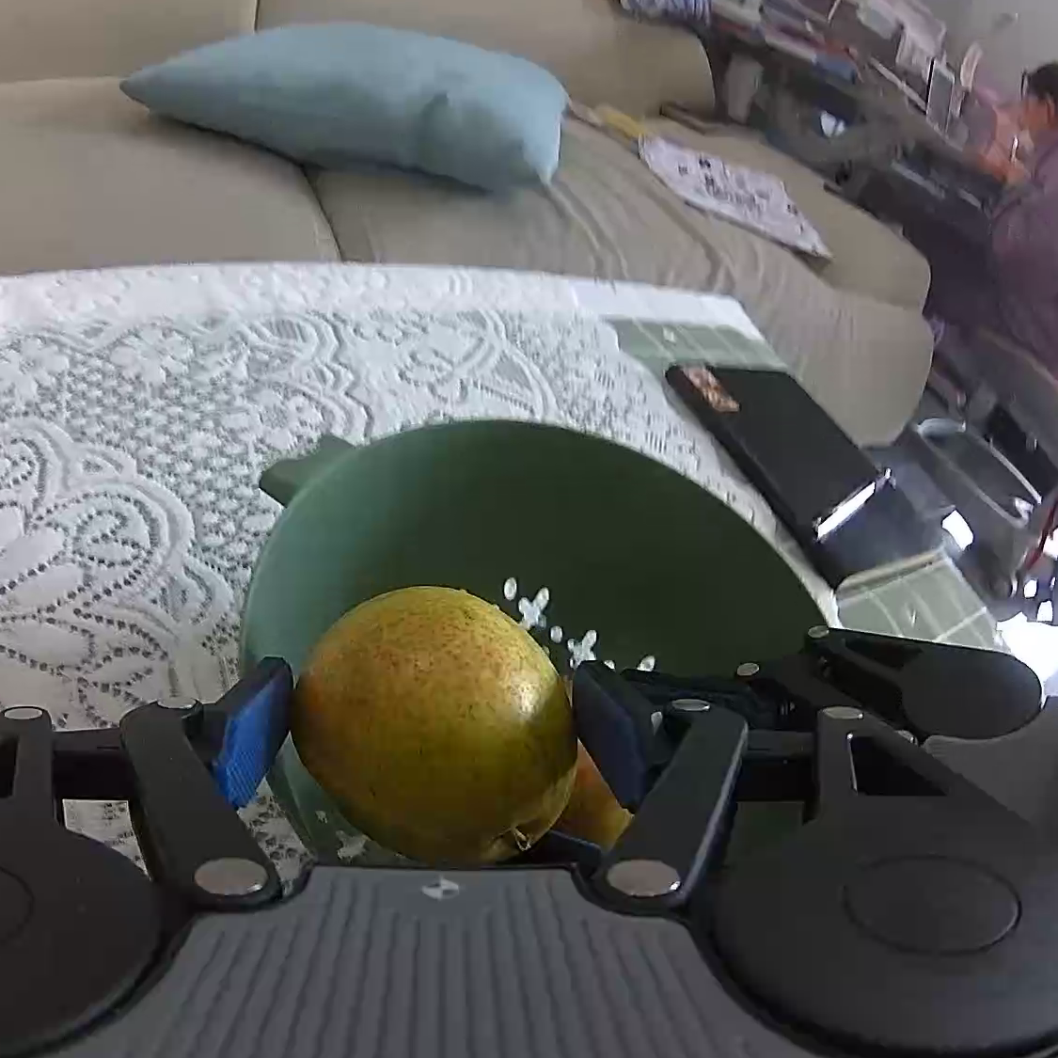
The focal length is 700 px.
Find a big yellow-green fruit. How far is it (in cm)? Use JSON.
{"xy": [427, 711], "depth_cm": 13.1}
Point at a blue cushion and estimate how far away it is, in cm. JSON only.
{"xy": [339, 91], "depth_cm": 58.6}
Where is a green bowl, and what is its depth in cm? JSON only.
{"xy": [568, 529], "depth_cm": 27.3}
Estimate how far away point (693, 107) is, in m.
1.281
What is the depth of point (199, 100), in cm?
58.7
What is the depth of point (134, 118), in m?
0.622
